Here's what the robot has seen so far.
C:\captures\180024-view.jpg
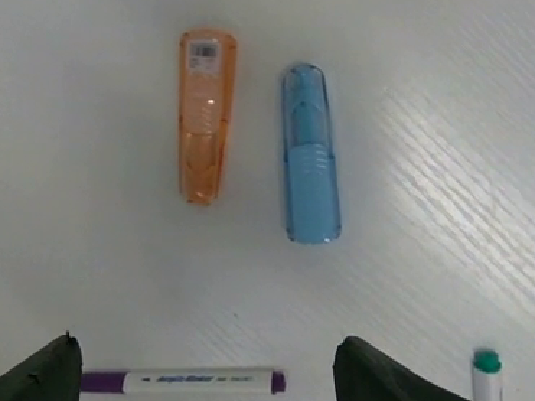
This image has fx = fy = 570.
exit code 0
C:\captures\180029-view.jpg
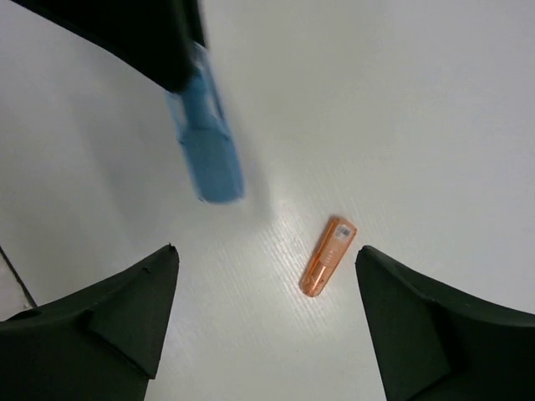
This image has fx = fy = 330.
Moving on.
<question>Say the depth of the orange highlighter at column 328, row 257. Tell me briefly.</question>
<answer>Around 327 mm.</answer>
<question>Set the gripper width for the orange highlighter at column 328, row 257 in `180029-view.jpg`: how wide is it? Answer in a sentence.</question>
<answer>I'd put it at 27 mm.</answer>
